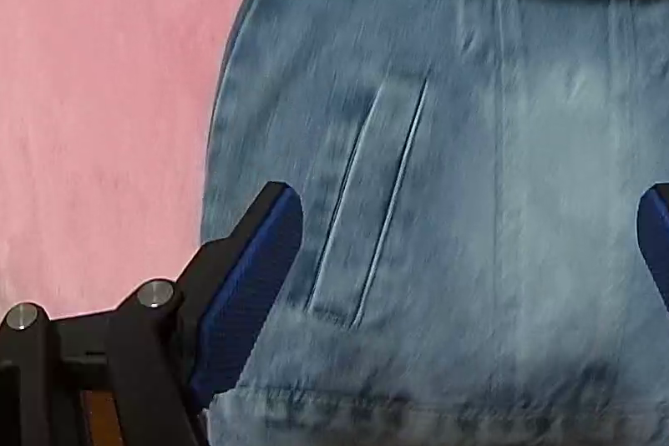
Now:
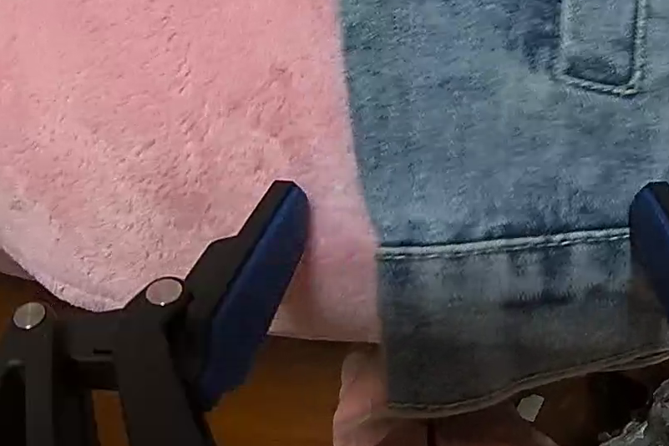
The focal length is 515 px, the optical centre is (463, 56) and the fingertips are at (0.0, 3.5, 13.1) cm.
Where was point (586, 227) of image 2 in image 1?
[315, 395]
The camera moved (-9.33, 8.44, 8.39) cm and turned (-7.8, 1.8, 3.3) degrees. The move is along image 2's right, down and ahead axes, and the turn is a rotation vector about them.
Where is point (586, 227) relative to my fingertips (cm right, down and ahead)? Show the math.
In image 1: (315, 395)
Lens distortion: too large to triangulate
Depth by eye ≈ 11.6 cm
Right of the camera ≈ 2.9 cm
Down from the camera ≈ 4.1 cm
Offset = (right, down, depth) - fingertips = (2.9, 4.1, 11.6) - (0.0, 3.5, 13.1) = (2.9, 0.6, -1.5) cm
Between the fingers? maybe
